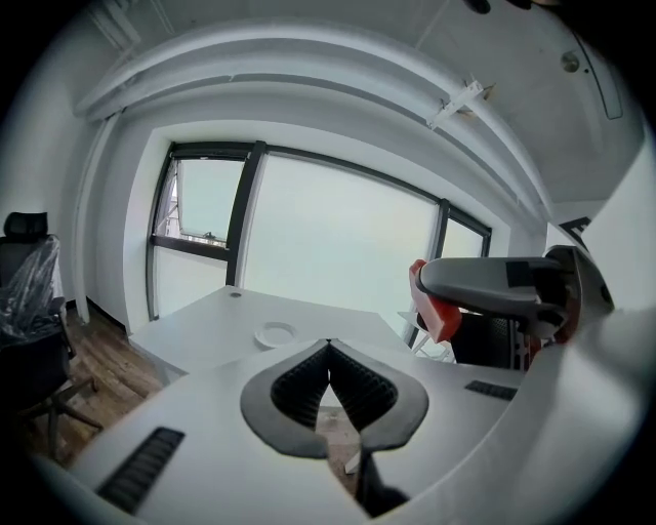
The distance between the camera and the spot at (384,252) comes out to 123.5 centimeters.
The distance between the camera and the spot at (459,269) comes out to 8.4 centimeters.
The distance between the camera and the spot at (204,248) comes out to 101.2 centimeters.
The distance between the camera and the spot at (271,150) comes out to 100.0 centimeters.
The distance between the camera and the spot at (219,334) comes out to 39.1 centimeters.
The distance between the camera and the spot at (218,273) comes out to 108.4 centimeters.
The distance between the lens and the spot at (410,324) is 131.9 centimeters.
